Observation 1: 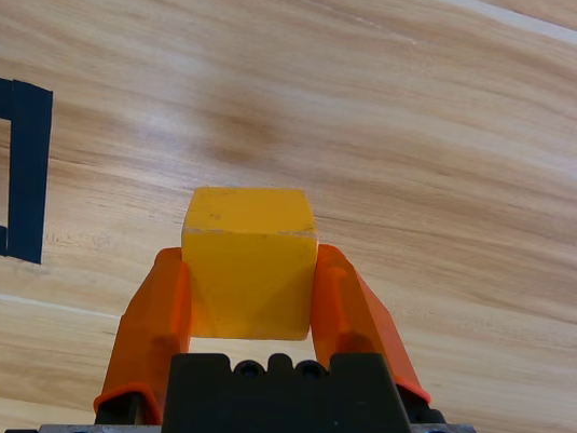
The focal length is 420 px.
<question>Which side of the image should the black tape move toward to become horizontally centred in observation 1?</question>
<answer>Right</answer>
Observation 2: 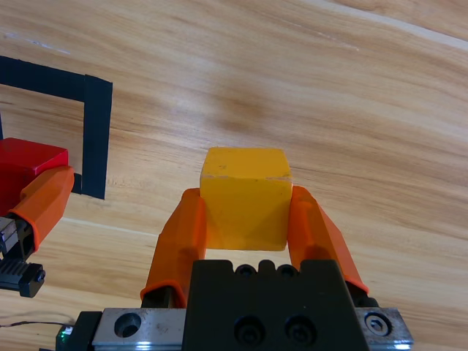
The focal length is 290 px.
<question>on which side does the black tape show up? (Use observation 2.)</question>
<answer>Left</answer>
